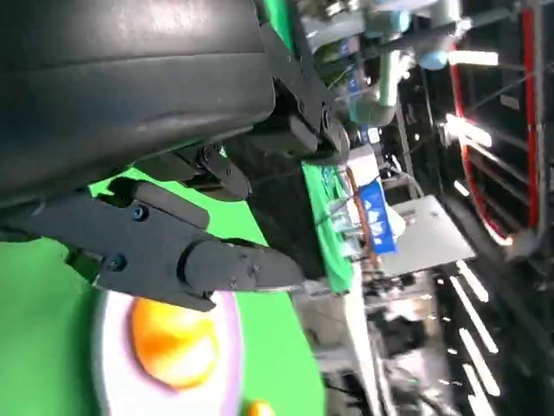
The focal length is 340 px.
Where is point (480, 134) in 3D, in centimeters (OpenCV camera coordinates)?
(317.4, -119.1, 539.3)

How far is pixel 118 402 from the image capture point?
0.220m

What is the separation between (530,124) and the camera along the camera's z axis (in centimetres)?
405.3

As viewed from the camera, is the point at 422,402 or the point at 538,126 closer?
the point at 422,402

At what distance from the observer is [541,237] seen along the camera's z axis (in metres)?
4.300

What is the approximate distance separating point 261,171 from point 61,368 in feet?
2.621

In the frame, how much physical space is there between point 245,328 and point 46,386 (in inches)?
11.43

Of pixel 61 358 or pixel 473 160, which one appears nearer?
pixel 61 358

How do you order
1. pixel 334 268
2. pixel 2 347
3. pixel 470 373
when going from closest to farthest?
pixel 2 347
pixel 334 268
pixel 470 373

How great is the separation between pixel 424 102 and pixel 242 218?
608.6 centimetres

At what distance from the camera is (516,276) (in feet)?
16.115

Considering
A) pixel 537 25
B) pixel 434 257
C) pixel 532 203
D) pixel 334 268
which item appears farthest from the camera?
pixel 532 203

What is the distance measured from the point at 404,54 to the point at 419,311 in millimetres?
4929

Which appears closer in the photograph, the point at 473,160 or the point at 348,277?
the point at 348,277

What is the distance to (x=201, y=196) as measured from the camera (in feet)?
1.435

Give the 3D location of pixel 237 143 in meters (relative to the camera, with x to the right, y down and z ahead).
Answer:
(-0.120, -0.180, 0.933)

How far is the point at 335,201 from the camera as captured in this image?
40.12 inches

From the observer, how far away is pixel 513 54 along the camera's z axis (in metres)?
4.449

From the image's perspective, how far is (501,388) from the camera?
187.62 inches

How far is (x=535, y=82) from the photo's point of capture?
148.94 inches

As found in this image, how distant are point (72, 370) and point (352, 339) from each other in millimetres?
1100

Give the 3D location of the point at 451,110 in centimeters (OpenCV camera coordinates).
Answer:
(278.3, -162.5, 555.6)

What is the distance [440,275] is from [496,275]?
0.800m
